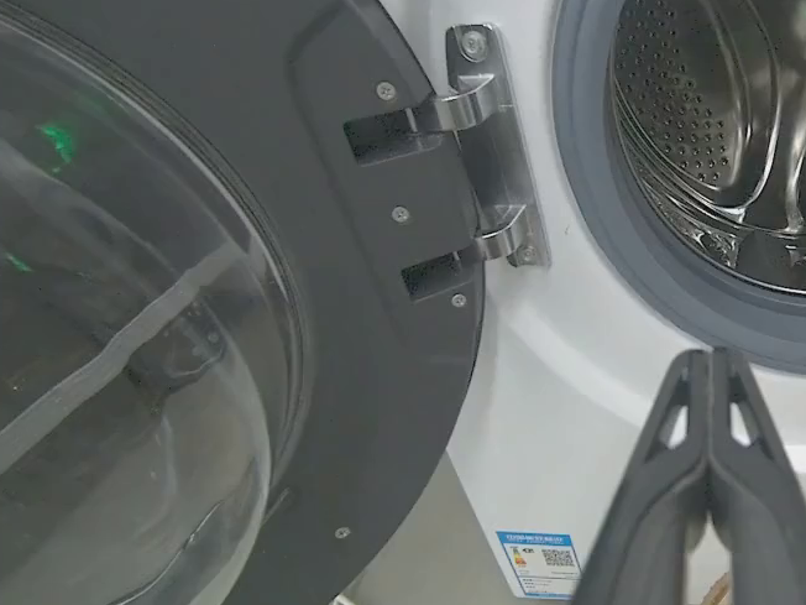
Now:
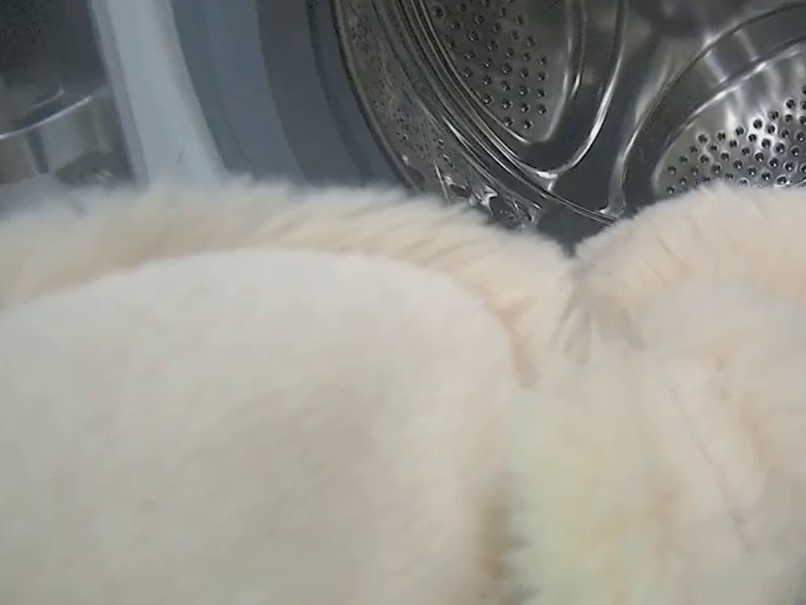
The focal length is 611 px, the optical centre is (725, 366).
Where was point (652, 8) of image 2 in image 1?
[796, 58]
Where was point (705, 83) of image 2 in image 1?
out of view
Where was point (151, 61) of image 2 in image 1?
[551, 181]
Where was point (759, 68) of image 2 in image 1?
out of view
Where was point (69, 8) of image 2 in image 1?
[512, 162]
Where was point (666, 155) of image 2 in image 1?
out of view
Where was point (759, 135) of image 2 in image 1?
out of view
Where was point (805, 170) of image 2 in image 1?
out of view
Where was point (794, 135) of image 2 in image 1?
out of view
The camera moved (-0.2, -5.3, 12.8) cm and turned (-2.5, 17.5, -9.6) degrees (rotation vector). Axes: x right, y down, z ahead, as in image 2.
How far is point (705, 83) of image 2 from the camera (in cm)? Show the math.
Match in image 1: out of view, so can't triangulate
Depth by eye ≈ 62.3 cm
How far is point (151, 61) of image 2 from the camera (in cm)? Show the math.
Match in image 1: (551, 181)
Lens distortion: too large to triangulate
Depth by eye ≈ 19.5 cm
